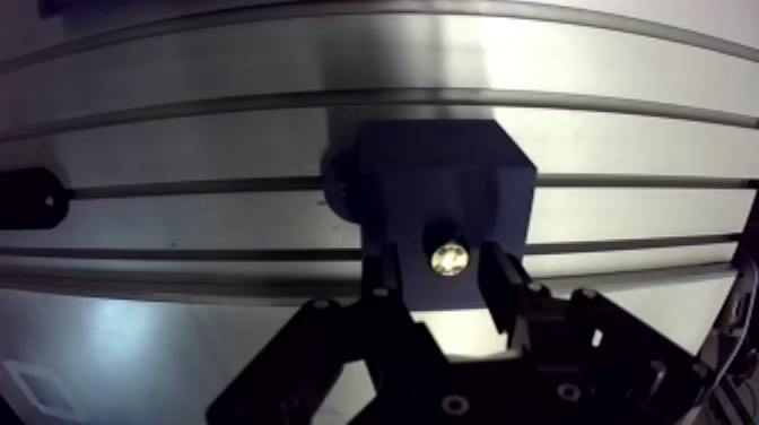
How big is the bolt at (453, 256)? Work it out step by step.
Real size ≈ 1.5 cm
Endpoints: (437, 272), (463, 247)
Size in pixels = √((463 - 437)² + (272 - 247)²) = 36 px
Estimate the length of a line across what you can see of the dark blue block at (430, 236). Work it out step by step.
Real size ≈ 9.5 cm
Endpoints: (430, 120), (430, 310)
Size in pixels = 310 - 120 = 190 px
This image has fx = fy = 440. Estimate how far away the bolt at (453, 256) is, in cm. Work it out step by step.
Depth = focal length × real size / size in pixels = 440 × 1.5 / 36 = 18.3 cm
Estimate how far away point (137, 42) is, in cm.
20.7
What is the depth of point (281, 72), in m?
0.218
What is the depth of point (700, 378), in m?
0.083
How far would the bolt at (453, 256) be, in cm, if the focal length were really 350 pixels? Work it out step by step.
Depth = focal length × real size / size in pixels = 350 × 1.5 / 36 = 14.6 cm
